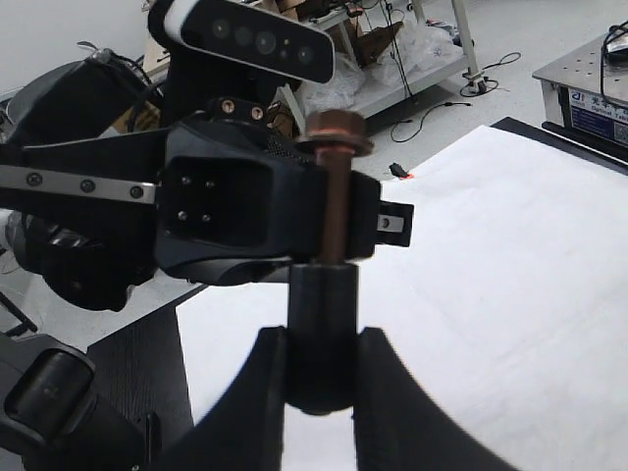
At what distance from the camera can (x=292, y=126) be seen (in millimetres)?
2516

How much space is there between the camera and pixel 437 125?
2.234 metres

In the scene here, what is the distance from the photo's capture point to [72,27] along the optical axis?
2.854 m

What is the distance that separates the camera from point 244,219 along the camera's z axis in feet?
0.457

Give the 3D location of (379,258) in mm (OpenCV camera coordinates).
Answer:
(82, 58, 657)

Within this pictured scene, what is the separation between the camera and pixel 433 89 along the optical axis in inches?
99.66

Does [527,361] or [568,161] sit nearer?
[527,361]

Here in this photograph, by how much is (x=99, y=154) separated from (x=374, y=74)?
2.775m

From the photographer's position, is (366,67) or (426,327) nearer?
(426,327)

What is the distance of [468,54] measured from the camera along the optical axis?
89.41 inches

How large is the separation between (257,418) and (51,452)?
508 millimetres

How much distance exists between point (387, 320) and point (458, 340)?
0.091 metres

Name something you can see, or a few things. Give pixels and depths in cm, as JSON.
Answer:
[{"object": "black sleeve", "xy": [321, 333], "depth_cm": 11.1}]

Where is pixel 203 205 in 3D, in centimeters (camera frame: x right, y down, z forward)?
(-3.6, -0.3, 14.8)

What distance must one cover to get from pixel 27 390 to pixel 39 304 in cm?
267.6

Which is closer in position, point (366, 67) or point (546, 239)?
point (546, 239)

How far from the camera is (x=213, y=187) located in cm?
14.7

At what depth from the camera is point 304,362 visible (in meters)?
0.111
